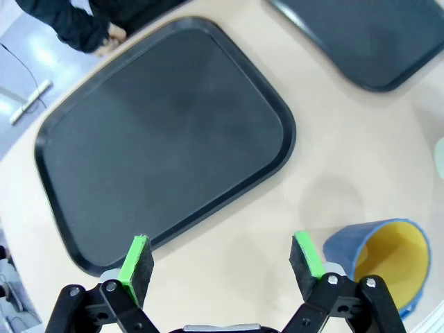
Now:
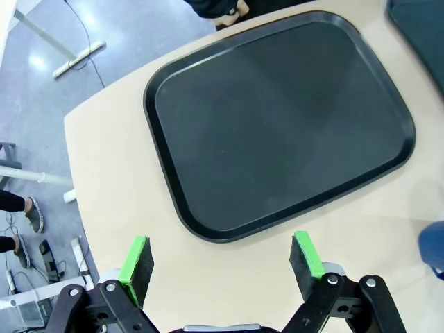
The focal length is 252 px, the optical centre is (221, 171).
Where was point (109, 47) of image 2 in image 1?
[56, 85]
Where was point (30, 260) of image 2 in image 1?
[22, 304]
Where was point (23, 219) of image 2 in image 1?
[8, 266]
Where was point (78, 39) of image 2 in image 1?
[25, 84]
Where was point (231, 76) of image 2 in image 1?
[96, 115]
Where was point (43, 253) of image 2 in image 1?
hidden
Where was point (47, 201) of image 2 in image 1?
hidden
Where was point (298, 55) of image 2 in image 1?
[155, 75]
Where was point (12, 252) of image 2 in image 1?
[4, 299]
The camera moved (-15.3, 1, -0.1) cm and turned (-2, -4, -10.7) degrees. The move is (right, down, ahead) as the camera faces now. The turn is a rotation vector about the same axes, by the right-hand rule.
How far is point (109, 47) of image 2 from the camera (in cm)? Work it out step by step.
Same point in image 1: (56, 85)
Lens distortion: too large to triangulate
Depth by eye ≈ 150.3 cm
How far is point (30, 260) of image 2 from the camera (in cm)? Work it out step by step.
Same point in image 1: (22, 304)
Lens distortion: too large to triangulate
Depth by eye ≈ 137.6 cm
